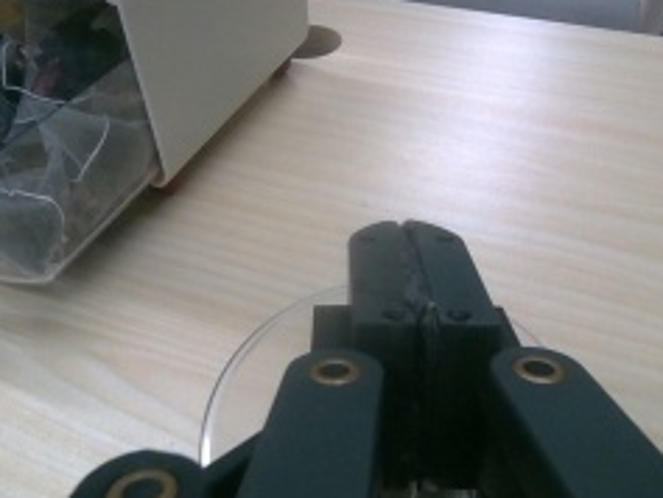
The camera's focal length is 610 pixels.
The camera is separated from the spot at (127, 74) by 23.4 centimetres.
The spot at (656, 429) appears at a camera distance of 21.0 centimetres.
For the spot at (443, 342) versus the spot at (205, 169), the deeper object is the spot at (205, 169).
